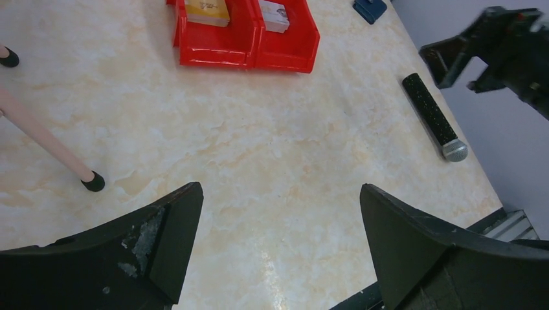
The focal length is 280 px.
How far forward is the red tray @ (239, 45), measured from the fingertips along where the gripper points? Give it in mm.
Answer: 375 mm
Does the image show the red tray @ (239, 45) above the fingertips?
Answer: yes
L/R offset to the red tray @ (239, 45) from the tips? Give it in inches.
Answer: 2.8 in left
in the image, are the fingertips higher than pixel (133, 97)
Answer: no
